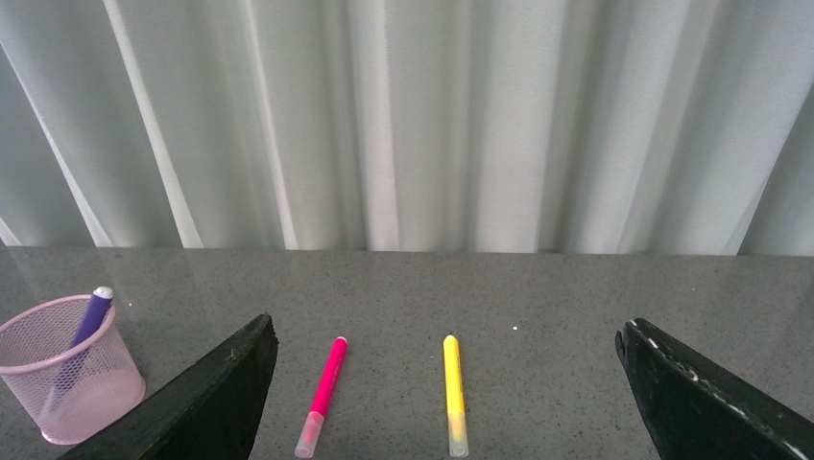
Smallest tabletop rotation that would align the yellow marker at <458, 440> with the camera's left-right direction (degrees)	88 deg
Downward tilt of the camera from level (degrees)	28 deg
